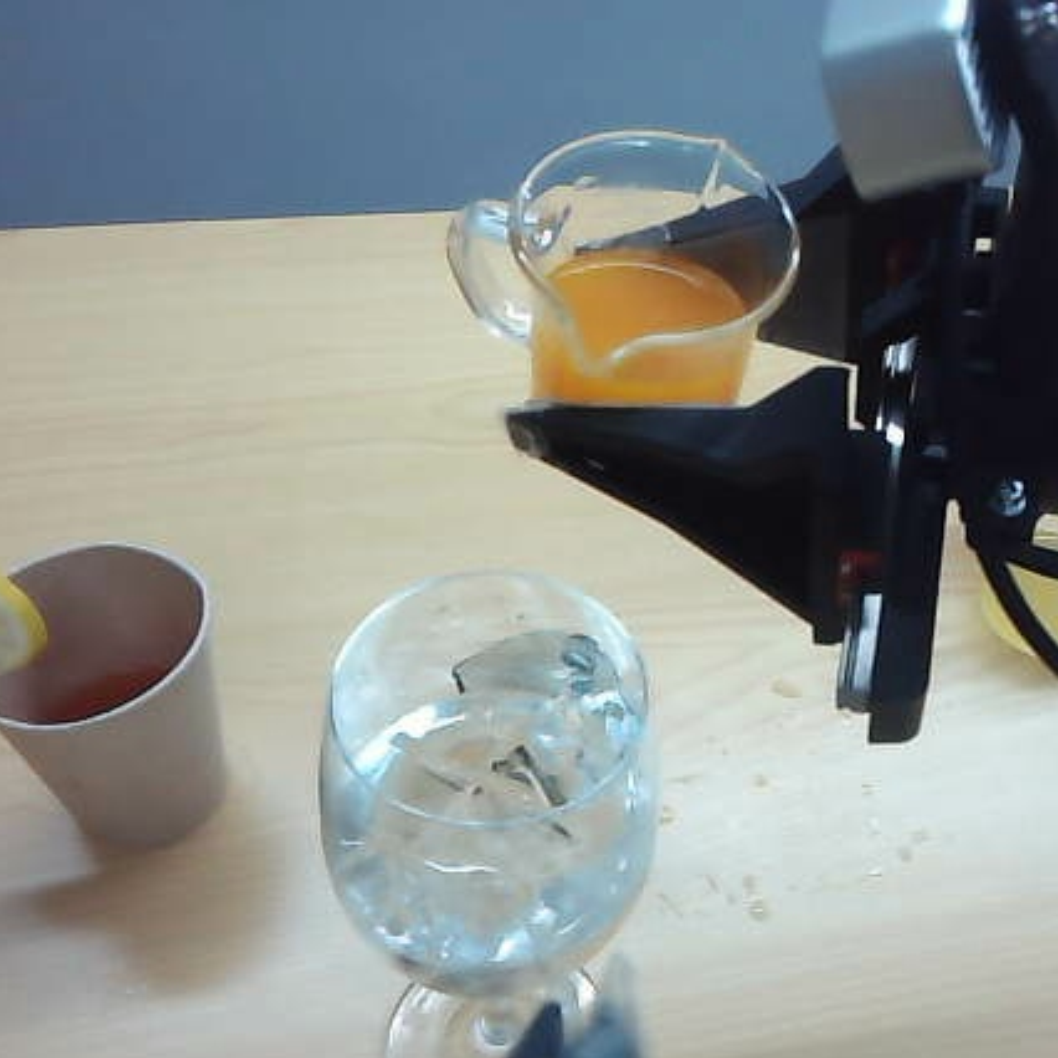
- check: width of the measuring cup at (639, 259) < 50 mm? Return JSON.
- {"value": false}
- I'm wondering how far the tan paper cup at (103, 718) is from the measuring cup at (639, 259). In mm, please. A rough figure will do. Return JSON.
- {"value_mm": 216}
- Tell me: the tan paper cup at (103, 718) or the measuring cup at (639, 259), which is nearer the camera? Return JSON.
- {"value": "measuring cup"}
